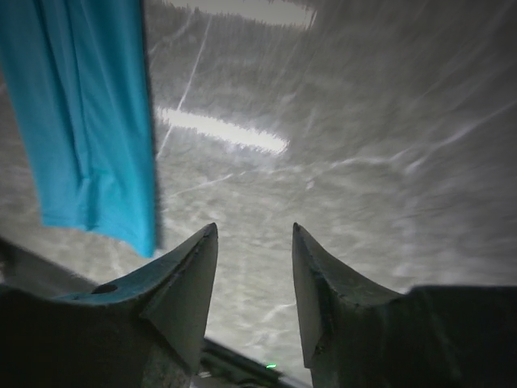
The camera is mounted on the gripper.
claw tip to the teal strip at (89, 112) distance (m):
0.313
